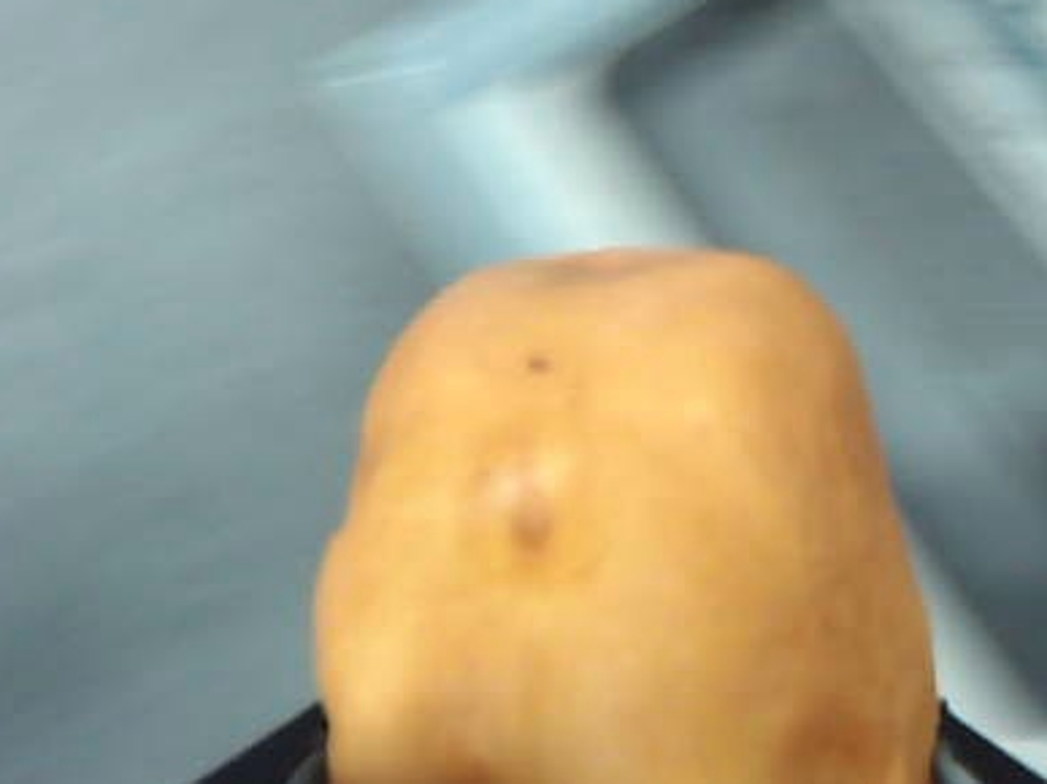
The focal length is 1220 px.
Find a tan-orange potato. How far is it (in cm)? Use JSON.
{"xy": [623, 620], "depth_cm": 9.5}
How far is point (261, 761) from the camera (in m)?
0.111
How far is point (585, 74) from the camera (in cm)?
38.3
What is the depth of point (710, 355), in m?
0.106
